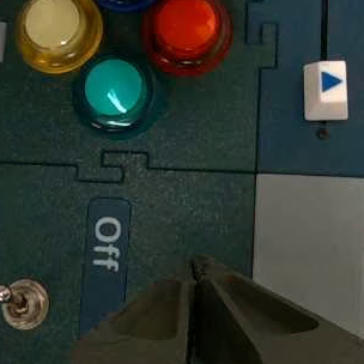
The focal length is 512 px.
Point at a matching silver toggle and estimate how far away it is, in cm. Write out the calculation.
Location: (20, 306)
Endpoints: (17, 280), (33, 329)
Apparent size = sqrt((33 - 17)^2 + (329 - 280)^2) = 52 px
Real size ≈ 1.7 cm
Depth = focal length * real size / apparent size = 512 * 1.7 / 52 = 16.7 cm
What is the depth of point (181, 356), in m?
0.081
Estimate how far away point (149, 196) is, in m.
0.174
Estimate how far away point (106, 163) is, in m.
0.177
